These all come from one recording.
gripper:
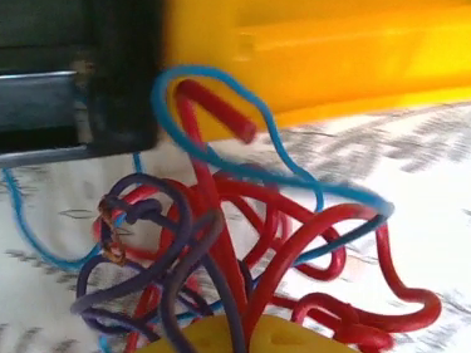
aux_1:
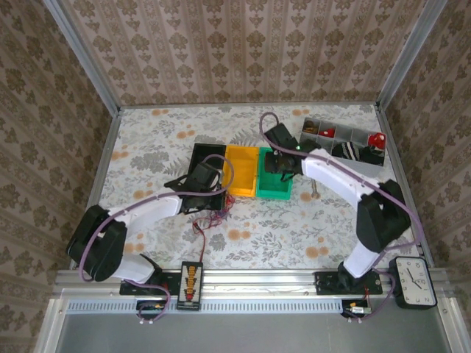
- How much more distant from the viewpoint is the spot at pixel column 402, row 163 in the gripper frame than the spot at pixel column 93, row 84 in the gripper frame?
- 3 in
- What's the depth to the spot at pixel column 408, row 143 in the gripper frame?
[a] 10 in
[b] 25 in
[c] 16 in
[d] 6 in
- d
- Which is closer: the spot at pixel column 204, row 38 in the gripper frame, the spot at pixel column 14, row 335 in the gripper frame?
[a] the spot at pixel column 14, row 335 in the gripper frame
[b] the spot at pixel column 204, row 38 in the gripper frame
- b
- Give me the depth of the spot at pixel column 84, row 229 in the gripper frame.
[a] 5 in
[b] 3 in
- a
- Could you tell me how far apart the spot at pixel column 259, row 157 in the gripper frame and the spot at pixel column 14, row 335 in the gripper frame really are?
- 3 in
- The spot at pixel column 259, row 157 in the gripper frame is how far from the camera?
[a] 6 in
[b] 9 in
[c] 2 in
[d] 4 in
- a
